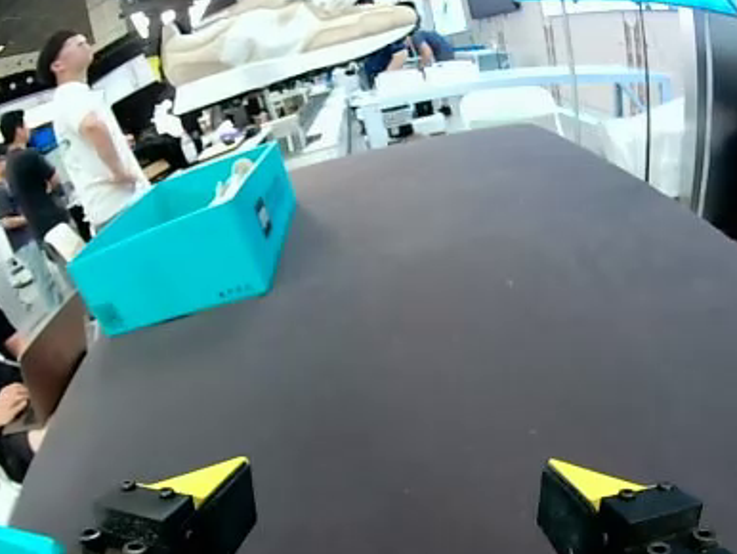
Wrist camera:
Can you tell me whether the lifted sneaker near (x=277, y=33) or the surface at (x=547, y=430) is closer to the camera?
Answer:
The surface at (x=547, y=430)
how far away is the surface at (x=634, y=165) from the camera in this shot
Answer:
66.4 in
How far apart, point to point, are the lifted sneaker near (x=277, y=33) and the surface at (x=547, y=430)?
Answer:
16.9 in
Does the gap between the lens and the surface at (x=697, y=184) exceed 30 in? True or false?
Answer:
True
